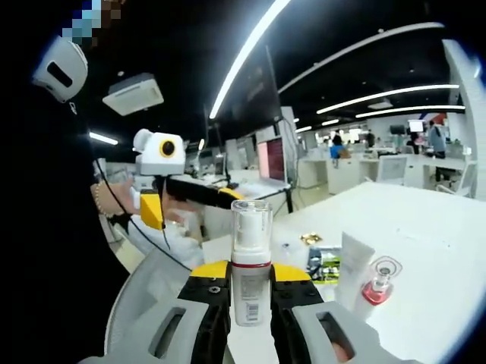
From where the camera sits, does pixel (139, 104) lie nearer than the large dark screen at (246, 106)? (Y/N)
N
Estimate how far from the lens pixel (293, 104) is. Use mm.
4657
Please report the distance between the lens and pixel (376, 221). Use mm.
470
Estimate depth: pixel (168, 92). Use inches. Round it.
97
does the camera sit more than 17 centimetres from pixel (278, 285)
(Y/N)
N
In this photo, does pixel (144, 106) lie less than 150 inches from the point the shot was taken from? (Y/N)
Y
